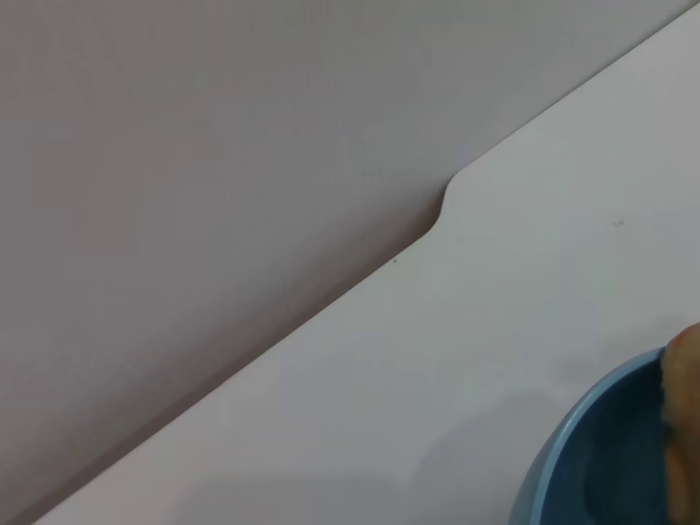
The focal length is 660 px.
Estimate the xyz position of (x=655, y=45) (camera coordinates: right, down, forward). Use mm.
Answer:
(244, -172, 526)

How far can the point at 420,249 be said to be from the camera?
39.4 cm

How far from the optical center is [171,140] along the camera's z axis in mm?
263

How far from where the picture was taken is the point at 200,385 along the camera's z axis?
0.36 meters

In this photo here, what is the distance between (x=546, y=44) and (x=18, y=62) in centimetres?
32.6

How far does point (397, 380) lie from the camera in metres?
0.34

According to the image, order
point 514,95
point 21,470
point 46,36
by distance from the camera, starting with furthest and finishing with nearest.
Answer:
point 514,95 → point 21,470 → point 46,36

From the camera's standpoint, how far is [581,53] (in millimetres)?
467

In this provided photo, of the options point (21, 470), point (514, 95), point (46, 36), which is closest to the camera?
point (46, 36)

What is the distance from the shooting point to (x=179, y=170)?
0.27 m

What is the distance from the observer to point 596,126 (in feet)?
1.51

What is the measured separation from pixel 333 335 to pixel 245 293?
5.2 centimetres

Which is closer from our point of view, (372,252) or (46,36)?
(46,36)

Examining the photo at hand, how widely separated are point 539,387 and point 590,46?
0.27m

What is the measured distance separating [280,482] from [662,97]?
380mm

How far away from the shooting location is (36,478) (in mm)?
316

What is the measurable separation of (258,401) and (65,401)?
0.09 meters

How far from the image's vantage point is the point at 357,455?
12.26 inches

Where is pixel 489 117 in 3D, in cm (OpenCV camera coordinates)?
(9.3, -9.4, 42.6)

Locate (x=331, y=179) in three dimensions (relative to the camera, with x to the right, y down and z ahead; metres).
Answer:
(-0.006, -0.045, 0.348)

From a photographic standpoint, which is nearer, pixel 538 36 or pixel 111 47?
pixel 111 47

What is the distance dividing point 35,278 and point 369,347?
166 millimetres

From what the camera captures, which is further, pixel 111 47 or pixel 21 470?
pixel 21 470
